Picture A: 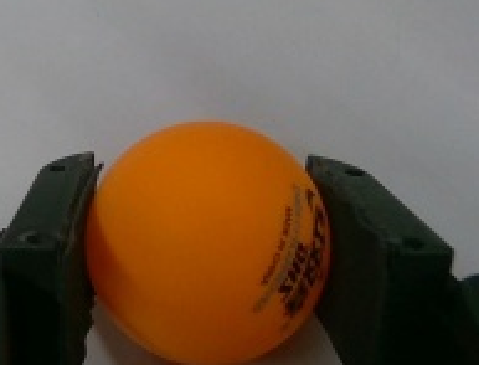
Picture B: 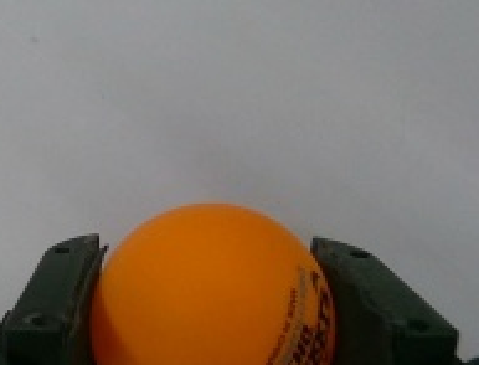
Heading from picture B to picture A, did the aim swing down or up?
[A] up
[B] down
[B] down
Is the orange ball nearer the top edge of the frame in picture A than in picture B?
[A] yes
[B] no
[A] yes
